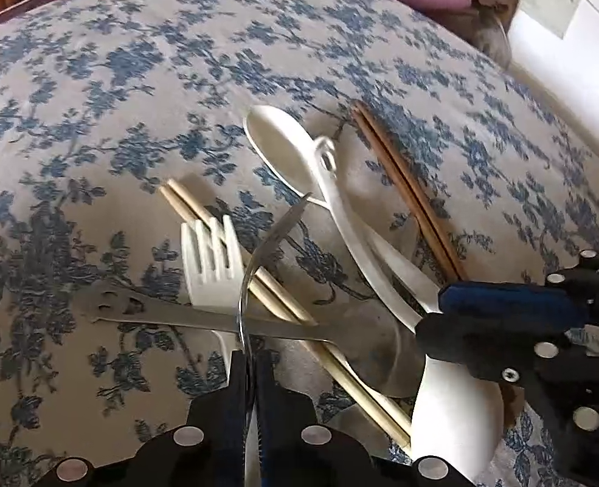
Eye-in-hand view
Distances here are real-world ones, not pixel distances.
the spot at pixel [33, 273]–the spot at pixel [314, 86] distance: 22 centimetres
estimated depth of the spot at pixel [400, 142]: 23 centimetres
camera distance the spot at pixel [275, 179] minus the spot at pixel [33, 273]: 5 centimetres
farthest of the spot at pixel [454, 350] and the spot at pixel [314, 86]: the spot at pixel [314, 86]
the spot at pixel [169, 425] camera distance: 13 centimetres
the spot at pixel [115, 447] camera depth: 12 centimetres
